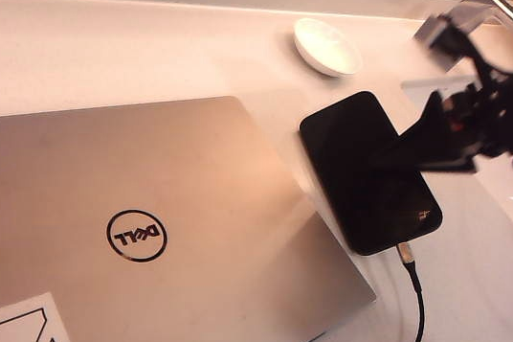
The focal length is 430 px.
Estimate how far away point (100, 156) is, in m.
0.311
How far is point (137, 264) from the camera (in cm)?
27.6
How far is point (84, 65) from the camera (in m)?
0.386
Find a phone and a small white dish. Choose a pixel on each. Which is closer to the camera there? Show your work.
Phone: pixel (384, 208), depth ≈ 38.5 cm
Small white dish: pixel (326, 50), depth ≈ 58.1 cm
Comparison: 38.5 < 58.1
Closer: phone
